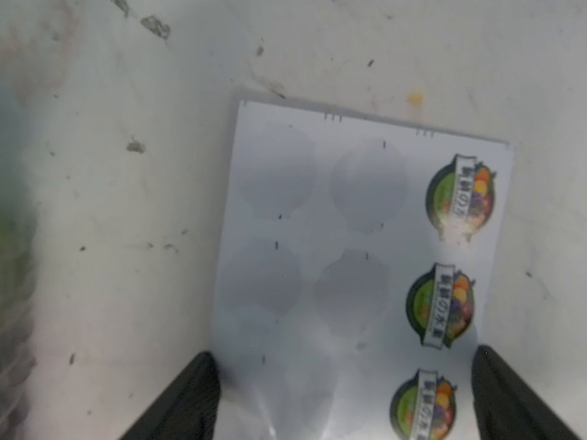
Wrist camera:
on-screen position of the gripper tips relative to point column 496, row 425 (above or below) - above
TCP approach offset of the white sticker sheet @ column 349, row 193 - 1.9 centimeters
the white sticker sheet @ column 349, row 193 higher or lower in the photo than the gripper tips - higher
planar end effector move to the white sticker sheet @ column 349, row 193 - 0.3 centimeters to the right and 4.0 centimeters up
